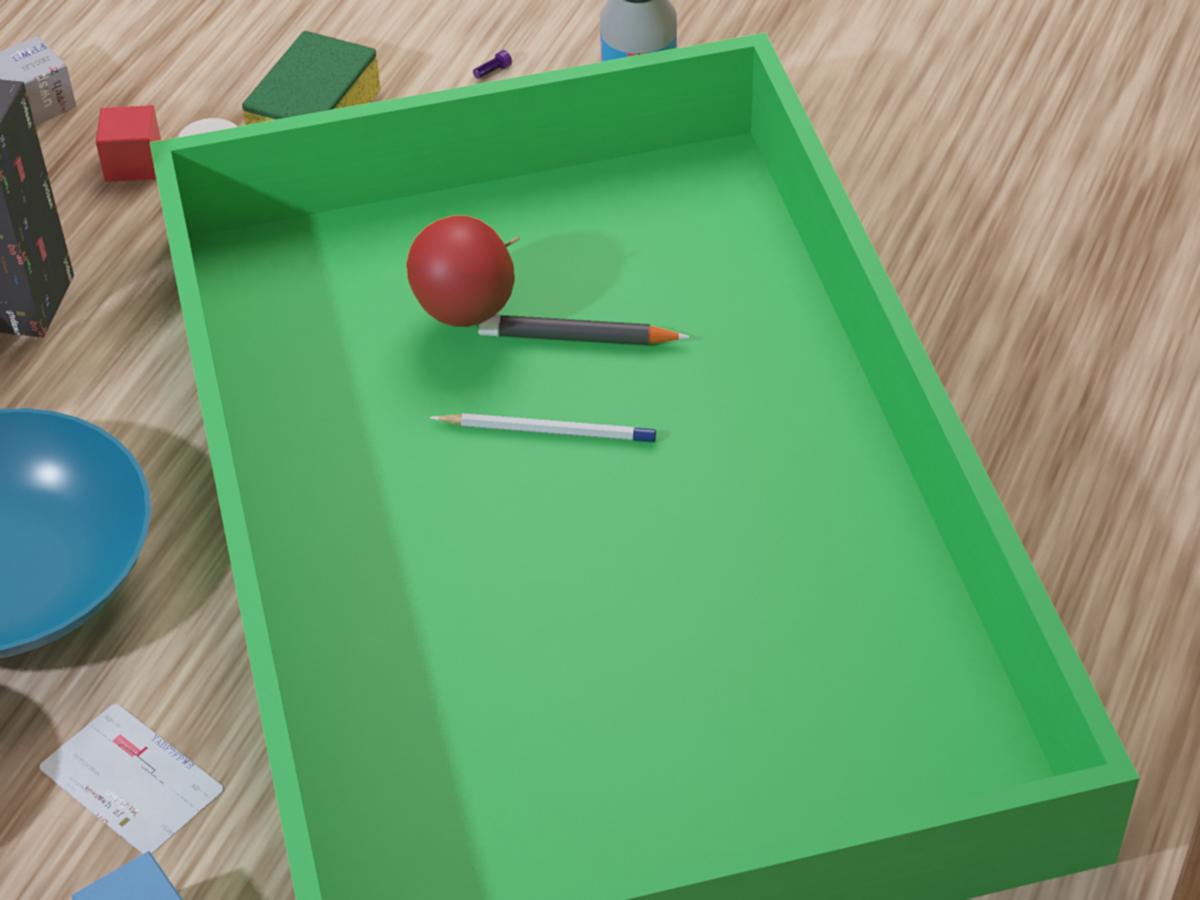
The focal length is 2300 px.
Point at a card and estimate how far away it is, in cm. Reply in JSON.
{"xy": [131, 779], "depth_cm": 119.5}
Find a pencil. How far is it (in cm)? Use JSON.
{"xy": [551, 427], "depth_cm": 134.5}
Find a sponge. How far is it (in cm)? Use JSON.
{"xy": [314, 79], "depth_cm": 152.8}
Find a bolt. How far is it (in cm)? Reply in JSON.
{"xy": [493, 64], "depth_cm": 157.8}
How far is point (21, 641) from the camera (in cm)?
120.3
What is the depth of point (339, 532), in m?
1.303
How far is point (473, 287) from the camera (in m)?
1.352
